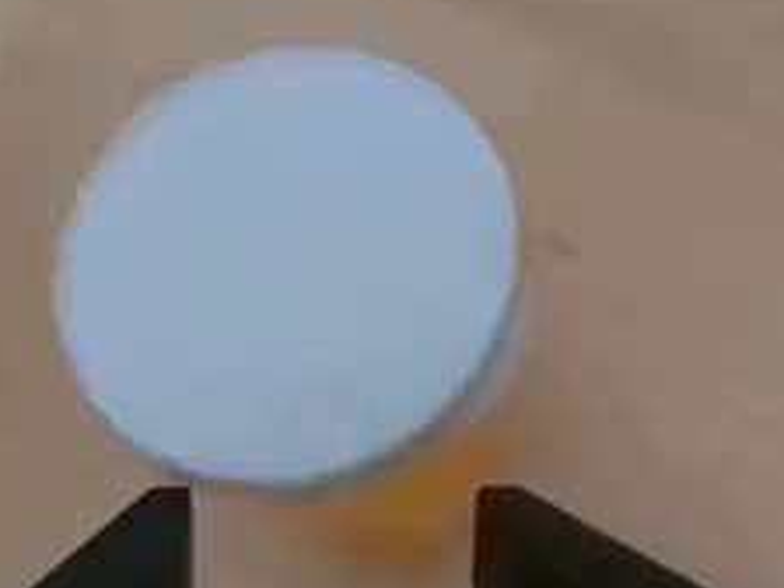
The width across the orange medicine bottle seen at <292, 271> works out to 0.04 metres.
